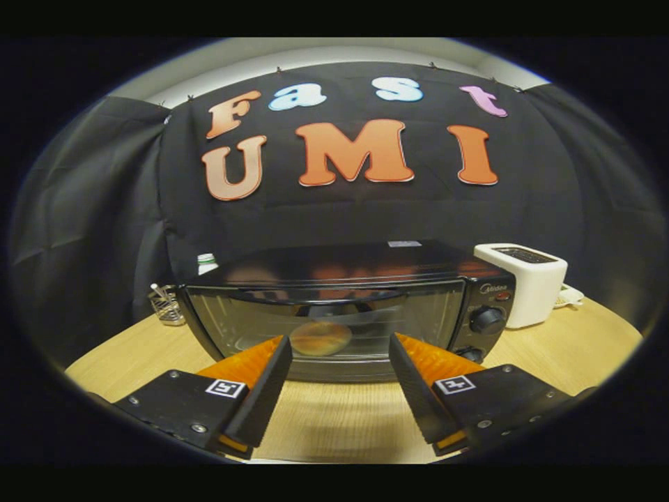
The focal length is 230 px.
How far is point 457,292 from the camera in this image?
17.4 centimetres

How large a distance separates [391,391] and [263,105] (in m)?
1.06

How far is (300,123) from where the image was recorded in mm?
708

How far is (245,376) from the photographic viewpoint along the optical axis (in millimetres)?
89

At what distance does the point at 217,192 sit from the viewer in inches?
33.63

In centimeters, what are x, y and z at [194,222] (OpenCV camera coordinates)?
(-65.4, -15.8, 92.1)

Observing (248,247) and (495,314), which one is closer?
(495,314)

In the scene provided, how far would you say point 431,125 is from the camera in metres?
0.63

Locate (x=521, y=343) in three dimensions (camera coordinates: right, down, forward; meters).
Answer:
(0.313, 0.173, 0.252)

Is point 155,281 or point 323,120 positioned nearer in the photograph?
point 323,120

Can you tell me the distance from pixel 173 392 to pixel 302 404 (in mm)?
220

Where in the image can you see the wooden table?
(118, 356)

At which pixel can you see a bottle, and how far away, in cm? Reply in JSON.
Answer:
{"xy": [207, 263], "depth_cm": 47.1}

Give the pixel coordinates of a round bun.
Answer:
(320, 337)

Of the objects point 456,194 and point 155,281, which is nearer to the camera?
point 456,194

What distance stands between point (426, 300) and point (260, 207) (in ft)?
2.58

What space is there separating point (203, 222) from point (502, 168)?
4.124 ft

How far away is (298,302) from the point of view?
0.18 m

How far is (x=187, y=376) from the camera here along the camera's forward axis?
71mm

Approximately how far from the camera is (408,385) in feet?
0.31
